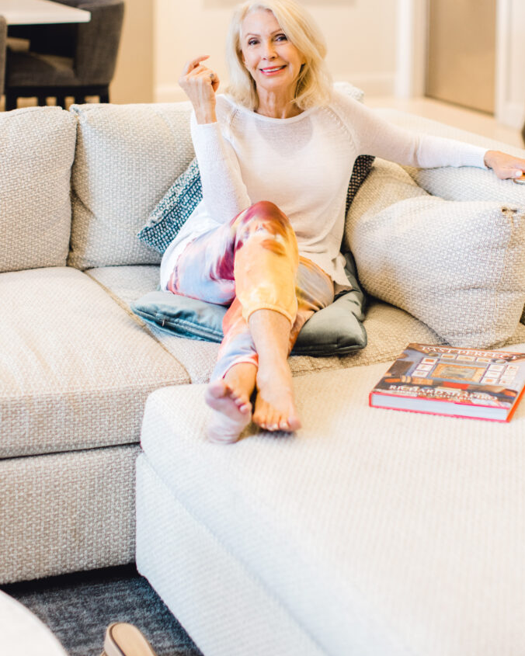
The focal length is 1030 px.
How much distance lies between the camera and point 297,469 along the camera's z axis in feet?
4.97

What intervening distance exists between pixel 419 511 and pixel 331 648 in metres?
0.23

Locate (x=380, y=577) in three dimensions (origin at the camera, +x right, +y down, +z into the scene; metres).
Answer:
(0.15, 0.31, 1.26)

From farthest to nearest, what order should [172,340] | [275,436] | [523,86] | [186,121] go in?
[523,86] → [186,121] → [172,340] → [275,436]

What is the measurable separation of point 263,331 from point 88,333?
1.35 feet

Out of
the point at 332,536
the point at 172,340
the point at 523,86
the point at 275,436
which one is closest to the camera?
the point at 332,536

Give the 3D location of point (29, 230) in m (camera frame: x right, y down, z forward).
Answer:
(-0.54, -0.22, 2.37)

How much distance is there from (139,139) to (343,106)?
19.4 inches

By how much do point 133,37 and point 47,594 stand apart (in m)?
5.03

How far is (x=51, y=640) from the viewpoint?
109 cm

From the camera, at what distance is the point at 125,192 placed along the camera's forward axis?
2444 millimetres

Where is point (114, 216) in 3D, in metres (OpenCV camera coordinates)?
(-0.35, -0.26, 2.46)

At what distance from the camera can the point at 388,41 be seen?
24.6 feet

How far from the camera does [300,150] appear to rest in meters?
2.30

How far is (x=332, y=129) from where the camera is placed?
2.34 m

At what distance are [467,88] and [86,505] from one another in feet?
18.7

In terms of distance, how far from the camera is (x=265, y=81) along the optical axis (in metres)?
2.26

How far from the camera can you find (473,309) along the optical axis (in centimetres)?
204

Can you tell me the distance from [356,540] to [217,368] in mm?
555

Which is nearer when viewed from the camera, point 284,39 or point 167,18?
point 284,39

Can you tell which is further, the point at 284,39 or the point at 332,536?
the point at 284,39

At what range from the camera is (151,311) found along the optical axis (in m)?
2.07

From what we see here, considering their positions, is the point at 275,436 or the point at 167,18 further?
the point at 167,18
